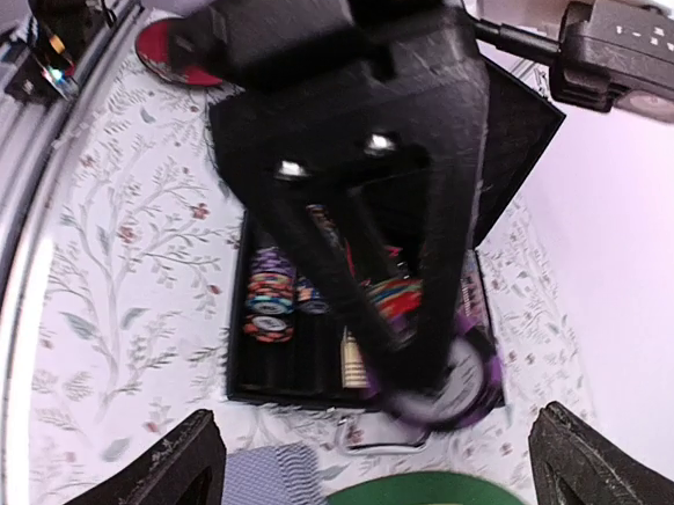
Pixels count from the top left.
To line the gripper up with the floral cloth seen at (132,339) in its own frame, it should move 190 millimeters to the left and 104 millimeters down.
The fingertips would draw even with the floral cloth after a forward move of 141 millimeters.
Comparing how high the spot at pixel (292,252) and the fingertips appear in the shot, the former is higher.
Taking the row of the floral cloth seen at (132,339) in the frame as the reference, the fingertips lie below it.
